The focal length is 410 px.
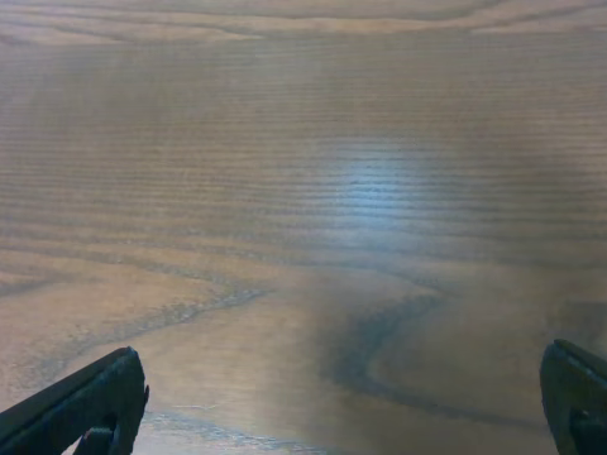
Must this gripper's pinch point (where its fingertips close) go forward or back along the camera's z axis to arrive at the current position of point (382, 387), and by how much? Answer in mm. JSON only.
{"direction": "forward", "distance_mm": 73}

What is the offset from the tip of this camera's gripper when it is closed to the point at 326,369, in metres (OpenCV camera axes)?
(0.004, 0.026, 0.080)

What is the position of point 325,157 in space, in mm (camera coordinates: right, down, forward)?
(13, -39, 228)

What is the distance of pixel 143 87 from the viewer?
27.5cm

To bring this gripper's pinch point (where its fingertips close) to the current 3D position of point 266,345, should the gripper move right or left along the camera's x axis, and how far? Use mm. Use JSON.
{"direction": "left", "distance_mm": 23}

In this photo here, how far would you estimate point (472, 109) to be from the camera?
229mm

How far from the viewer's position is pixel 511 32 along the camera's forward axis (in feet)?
0.83

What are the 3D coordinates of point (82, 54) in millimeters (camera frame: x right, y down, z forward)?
(-156, -122, 300)

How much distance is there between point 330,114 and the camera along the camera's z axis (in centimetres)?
24.2

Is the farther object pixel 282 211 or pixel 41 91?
pixel 41 91

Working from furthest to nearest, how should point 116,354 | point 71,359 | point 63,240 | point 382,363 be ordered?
point 63,240, point 71,359, point 382,363, point 116,354

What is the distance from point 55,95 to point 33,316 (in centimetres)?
15.5

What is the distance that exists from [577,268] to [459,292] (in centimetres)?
5.5

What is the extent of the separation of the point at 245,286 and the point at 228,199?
0.05 m

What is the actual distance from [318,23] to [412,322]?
8.44 inches

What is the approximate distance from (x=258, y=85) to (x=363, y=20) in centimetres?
8.8

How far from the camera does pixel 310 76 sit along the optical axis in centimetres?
25.9

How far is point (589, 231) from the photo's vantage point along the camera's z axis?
18.4 centimetres

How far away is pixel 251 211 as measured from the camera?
0.22 meters

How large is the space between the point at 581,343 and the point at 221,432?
0.15m

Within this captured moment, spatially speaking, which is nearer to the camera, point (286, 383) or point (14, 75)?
point (286, 383)

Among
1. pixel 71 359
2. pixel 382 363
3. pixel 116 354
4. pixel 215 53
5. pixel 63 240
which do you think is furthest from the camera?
pixel 215 53

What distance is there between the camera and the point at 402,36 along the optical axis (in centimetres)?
26.5

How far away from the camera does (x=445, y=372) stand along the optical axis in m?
0.17

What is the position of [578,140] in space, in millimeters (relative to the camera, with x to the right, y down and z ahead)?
(148, -47, 208)

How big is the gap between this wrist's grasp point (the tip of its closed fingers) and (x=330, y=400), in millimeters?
83
